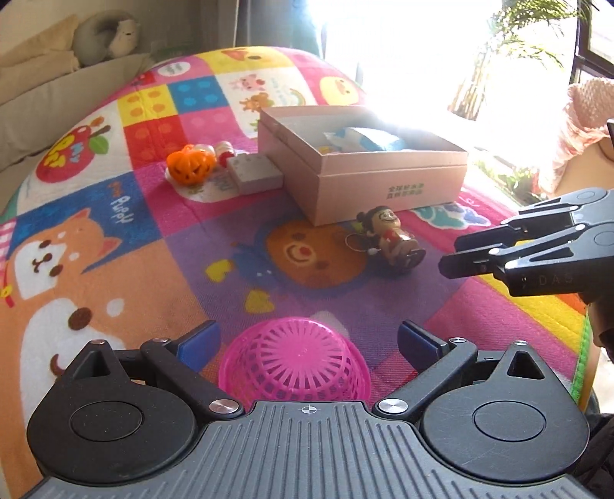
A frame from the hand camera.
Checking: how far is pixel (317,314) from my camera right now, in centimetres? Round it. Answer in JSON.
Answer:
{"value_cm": 19}
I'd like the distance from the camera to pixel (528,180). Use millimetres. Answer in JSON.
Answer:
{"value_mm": 1220}
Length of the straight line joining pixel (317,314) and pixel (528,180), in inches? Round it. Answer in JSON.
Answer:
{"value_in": 66}
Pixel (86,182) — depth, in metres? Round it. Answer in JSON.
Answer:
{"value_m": 0.31}
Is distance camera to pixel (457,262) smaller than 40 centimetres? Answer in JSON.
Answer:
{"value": true}
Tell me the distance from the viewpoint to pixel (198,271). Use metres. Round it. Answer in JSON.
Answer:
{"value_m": 0.21}
